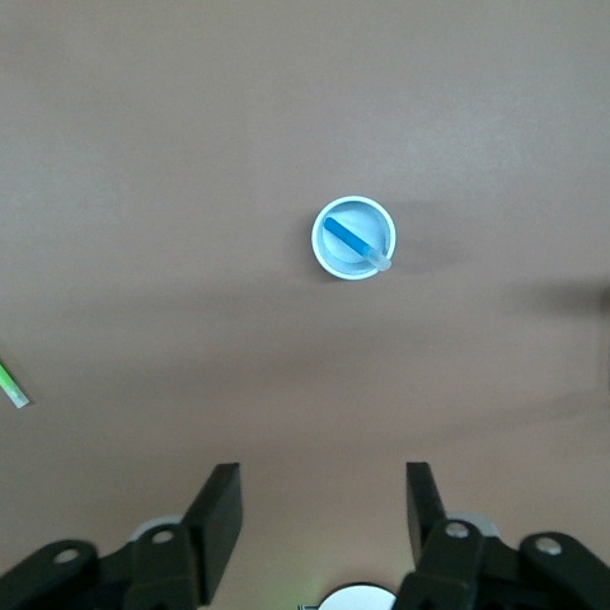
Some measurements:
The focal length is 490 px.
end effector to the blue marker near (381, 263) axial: 15 inches.
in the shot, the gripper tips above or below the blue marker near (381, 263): Below.
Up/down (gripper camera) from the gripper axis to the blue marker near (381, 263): Up.
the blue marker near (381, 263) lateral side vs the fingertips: Right.
